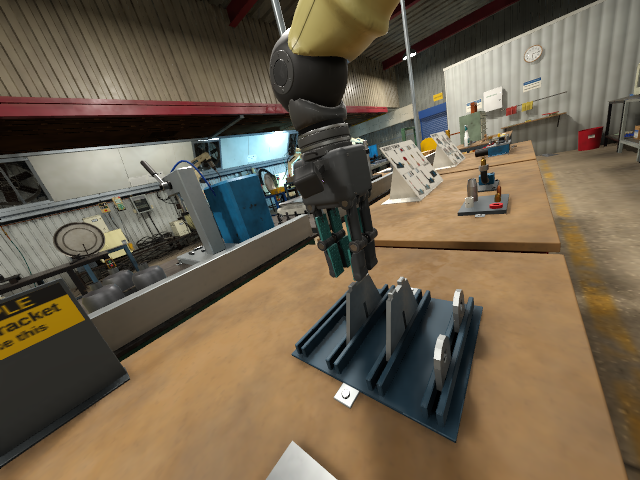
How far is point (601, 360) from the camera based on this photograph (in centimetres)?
100.7

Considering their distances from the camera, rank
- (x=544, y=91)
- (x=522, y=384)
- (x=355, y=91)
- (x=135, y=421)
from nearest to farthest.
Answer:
1. (x=522, y=384)
2. (x=135, y=421)
3. (x=544, y=91)
4. (x=355, y=91)

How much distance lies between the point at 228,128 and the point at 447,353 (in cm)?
609.3

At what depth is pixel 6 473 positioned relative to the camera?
28.4 cm

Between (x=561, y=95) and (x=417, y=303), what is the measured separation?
24.909ft

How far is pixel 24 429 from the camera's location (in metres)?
0.32

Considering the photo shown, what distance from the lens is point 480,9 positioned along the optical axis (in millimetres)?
6742

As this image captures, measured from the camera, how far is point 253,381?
0.32 meters

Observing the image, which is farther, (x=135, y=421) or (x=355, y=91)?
(x=355, y=91)

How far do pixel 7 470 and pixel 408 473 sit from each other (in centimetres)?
49.4

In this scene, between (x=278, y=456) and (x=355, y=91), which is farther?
(x=355, y=91)

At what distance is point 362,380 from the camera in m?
0.27

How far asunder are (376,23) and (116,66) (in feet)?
15.10

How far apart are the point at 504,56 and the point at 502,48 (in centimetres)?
17.9

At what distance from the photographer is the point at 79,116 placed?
9.244 ft

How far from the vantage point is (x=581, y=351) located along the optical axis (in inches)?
9.64

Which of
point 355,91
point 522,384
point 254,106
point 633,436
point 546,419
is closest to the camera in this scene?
point 546,419

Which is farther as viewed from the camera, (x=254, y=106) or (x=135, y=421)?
(x=254, y=106)

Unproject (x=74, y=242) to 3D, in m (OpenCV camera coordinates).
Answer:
(-3.487, 0.036, 3.196)

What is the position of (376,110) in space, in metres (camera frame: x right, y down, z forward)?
(2.130, -4.881, 8.481)

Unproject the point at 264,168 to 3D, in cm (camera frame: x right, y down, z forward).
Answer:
(-213.9, -275.6, 867.1)

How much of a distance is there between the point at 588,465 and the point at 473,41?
11.86 meters

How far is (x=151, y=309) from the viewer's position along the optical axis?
20.98 inches
